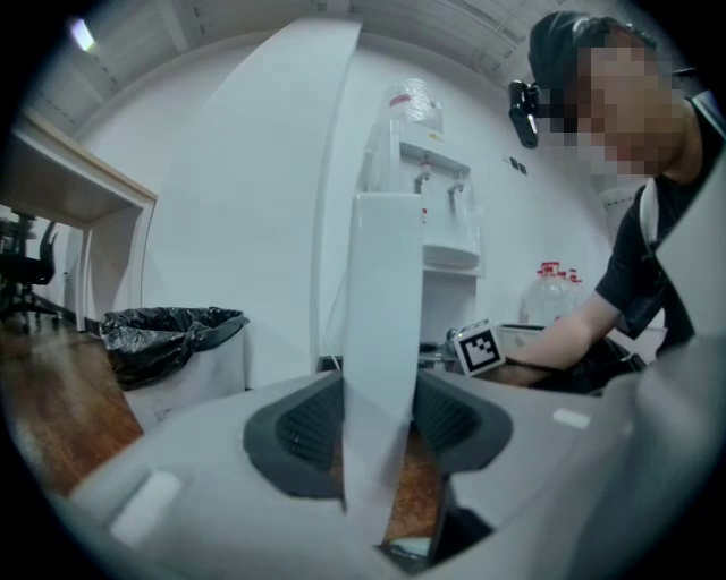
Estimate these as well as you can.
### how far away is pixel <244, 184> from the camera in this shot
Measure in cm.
33.2 cm

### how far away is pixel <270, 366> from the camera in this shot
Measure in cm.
33.5 cm

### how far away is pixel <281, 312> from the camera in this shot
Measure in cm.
34.7 cm

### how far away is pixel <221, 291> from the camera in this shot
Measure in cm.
31.6 cm

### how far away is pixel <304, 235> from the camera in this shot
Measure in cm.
36.3 cm

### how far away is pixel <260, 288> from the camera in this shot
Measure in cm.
33.8 cm

